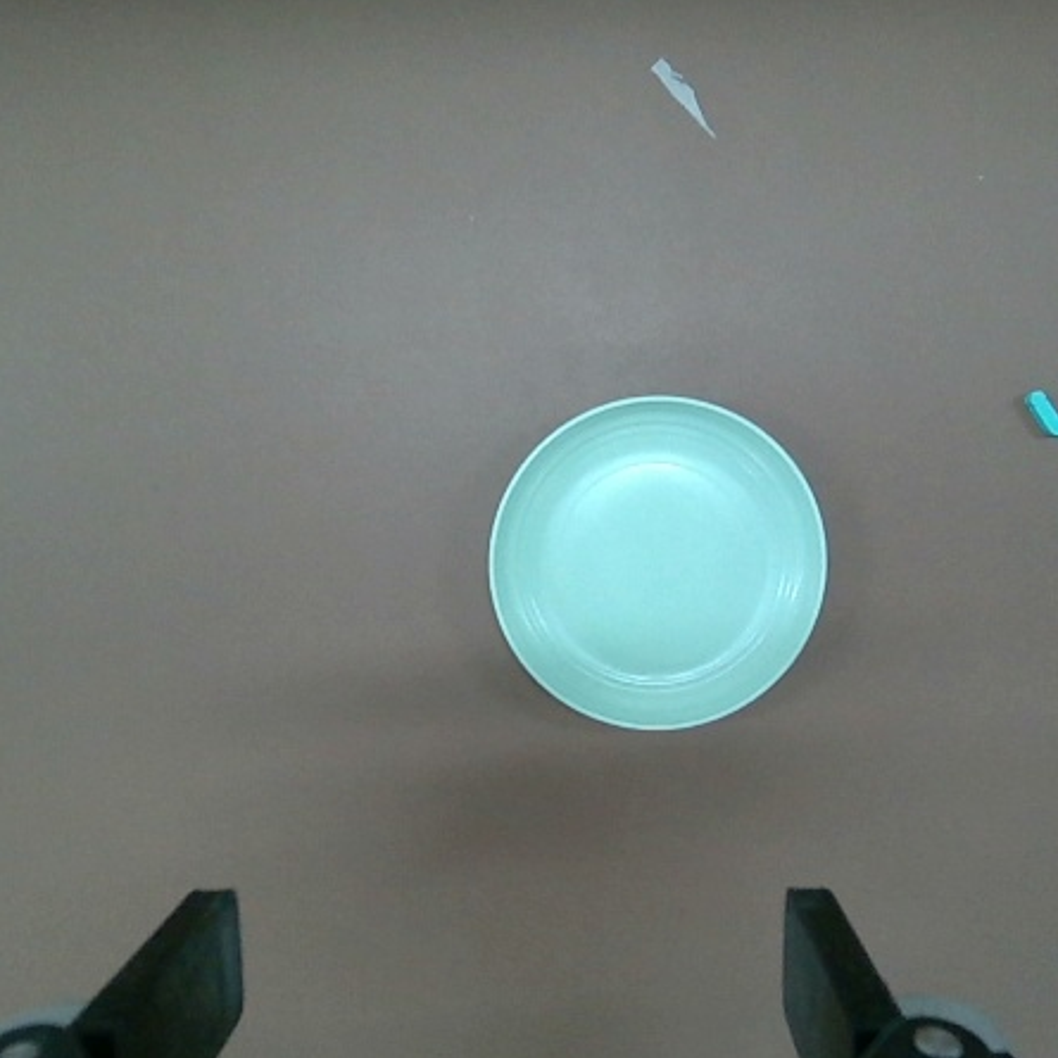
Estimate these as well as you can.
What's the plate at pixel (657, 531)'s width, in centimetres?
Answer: 19.6 cm
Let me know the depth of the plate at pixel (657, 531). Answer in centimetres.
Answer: 55.9 cm
